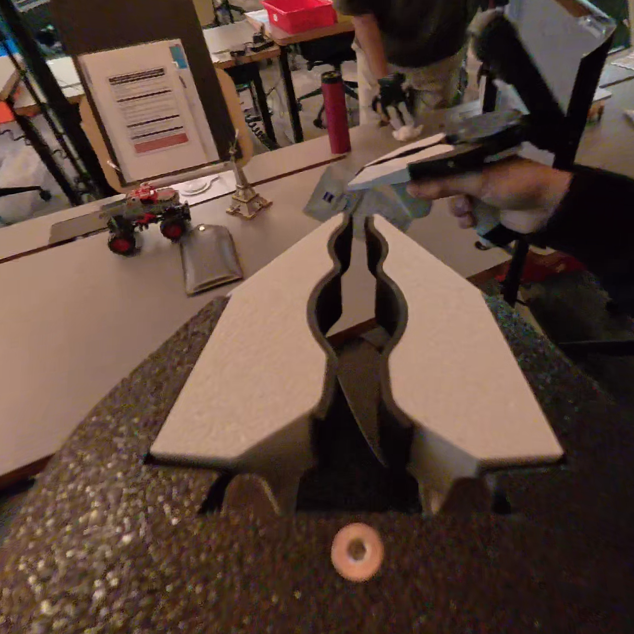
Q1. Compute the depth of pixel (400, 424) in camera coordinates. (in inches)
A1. 2.8 inches.

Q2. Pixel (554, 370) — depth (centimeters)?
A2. 7.7 centimeters.

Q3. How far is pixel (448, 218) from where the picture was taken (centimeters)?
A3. 91.2 centimeters.

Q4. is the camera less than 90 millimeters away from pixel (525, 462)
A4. Yes.

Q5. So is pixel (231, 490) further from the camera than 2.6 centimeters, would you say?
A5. Yes.

